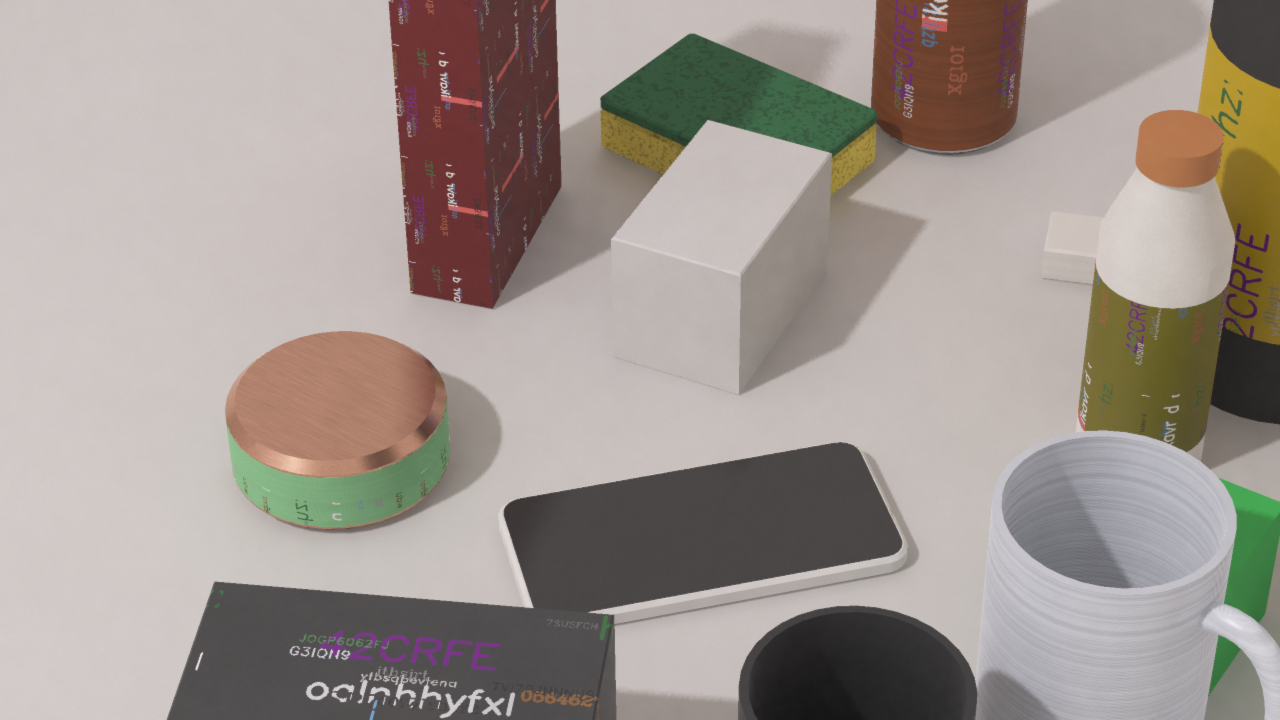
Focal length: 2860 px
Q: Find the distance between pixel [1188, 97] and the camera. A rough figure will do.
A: 51 inches
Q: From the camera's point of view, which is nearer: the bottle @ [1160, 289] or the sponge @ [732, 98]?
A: the bottle
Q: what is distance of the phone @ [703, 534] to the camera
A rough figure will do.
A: 42 inches
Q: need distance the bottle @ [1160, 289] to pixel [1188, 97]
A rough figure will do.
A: 11 inches
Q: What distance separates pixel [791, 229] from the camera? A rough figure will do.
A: 45 inches
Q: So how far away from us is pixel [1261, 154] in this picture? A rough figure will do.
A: 42 inches
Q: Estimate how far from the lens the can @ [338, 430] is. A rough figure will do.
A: 43 inches
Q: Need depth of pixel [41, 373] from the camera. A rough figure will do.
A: 46 inches
